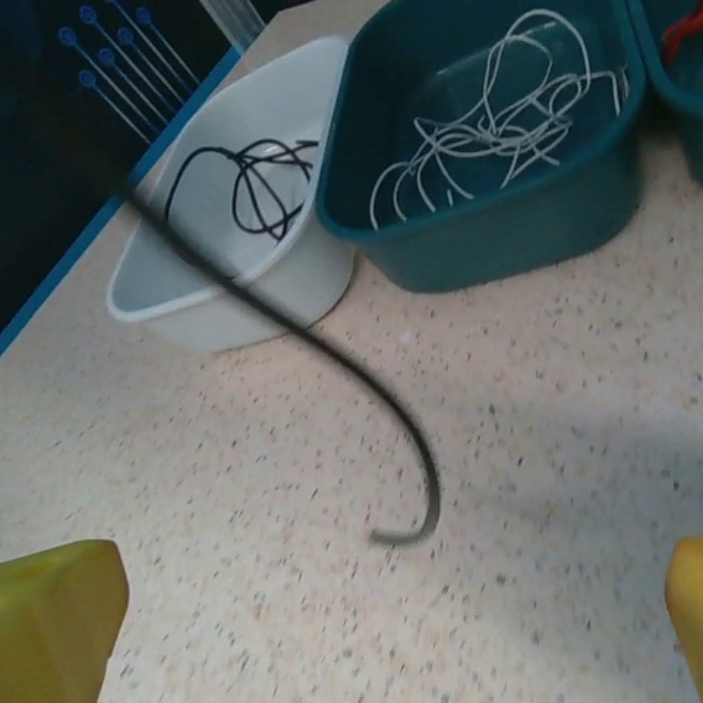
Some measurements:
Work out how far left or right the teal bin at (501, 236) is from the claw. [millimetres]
right by 50 mm
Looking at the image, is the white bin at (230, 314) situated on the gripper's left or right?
left
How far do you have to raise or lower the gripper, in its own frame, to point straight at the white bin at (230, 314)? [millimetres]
down by 51 mm
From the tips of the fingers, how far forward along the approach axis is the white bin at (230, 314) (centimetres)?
23.7 cm
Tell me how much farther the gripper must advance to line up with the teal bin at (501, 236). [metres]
0.189 m
